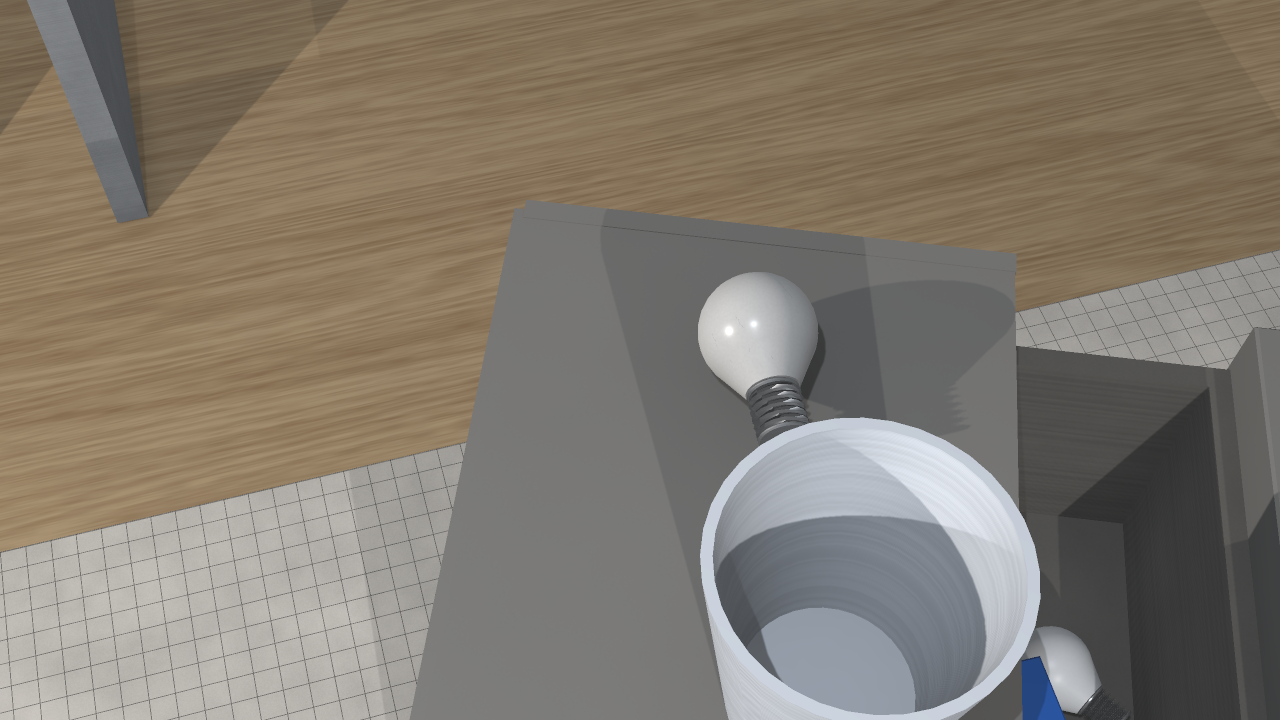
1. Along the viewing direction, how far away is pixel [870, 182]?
Close to 220.3 centimeters.
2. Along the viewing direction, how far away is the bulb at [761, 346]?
Close to 47.0 centimeters.
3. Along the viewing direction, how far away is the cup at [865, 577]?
Close to 43.9 centimeters.
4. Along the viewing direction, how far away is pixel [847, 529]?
Close to 42.5 centimeters.
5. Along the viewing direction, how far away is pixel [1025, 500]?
Close to 62.8 centimeters.
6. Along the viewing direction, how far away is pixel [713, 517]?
Close to 37.7 centimeters.
